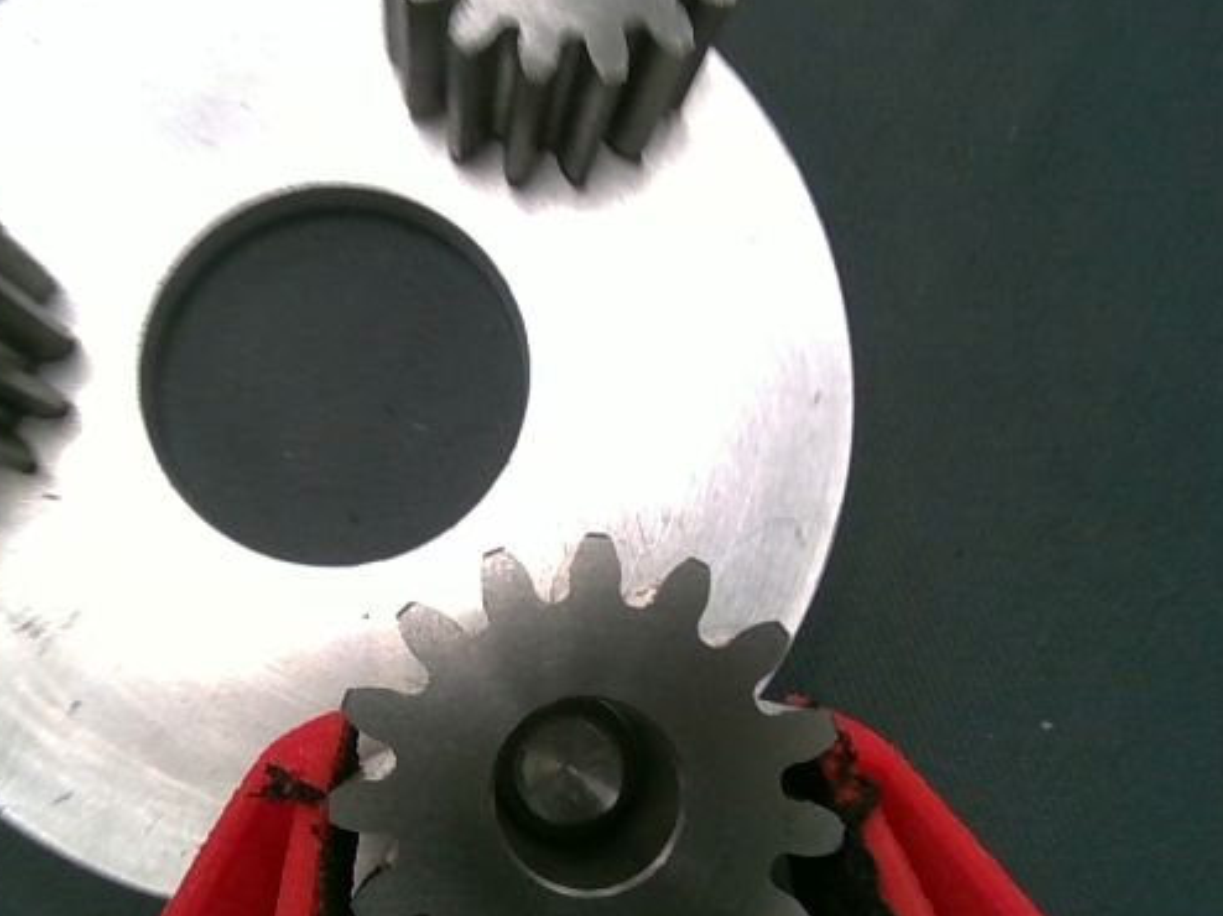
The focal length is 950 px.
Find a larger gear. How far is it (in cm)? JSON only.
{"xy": [585, 810], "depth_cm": 8.5}
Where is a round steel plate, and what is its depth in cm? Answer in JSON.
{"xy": [90, 652], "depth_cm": 12.1}
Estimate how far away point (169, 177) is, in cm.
12.8
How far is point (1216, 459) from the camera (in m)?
0.139
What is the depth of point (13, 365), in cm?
11.0
